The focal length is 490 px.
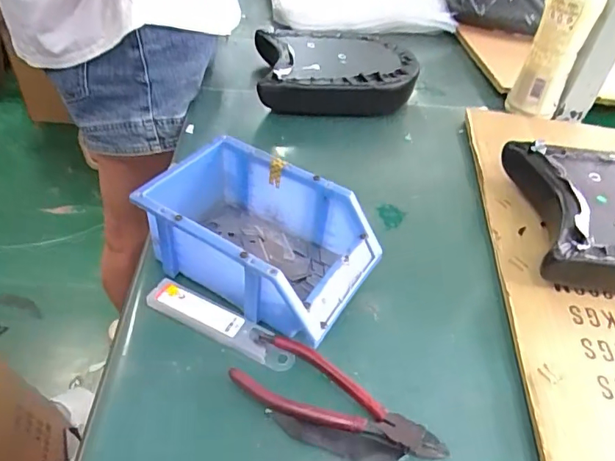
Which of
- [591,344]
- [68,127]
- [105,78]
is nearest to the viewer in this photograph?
[591,344]

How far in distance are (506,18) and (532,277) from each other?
63.2 cm

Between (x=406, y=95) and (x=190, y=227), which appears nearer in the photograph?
(x=190, y=227)

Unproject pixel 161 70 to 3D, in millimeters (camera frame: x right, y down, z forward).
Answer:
(-177, -194, 591)

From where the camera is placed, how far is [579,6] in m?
0.562

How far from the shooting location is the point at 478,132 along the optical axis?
619 mm

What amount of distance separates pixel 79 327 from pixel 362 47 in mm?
955

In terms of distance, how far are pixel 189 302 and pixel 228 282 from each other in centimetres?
3.6

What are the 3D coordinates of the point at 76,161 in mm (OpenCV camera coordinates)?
(-786, -234, 1659)

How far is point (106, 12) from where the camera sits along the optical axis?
54.2 cm

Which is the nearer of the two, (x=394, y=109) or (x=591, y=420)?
(x=591, y=420)

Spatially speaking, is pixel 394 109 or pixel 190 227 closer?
pixel 190 227

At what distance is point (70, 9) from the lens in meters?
0.535

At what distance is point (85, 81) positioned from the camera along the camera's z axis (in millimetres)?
592

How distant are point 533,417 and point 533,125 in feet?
1.414

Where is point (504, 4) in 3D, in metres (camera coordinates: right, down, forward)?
(0.349, -0.401, 0.864)

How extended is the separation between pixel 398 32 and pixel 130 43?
1.545 feet

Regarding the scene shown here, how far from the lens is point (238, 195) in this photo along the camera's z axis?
48.3 centimetres

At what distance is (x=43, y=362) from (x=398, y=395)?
1.047 m

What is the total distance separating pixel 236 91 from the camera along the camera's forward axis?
2.135ft

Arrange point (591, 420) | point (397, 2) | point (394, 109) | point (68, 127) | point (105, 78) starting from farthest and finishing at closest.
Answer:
point (68, 127) → point (397, 2) → point (394, 109) → point (105, 78) → point (591, 420)

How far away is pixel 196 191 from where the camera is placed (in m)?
0.493

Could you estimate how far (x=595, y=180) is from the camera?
486 mm
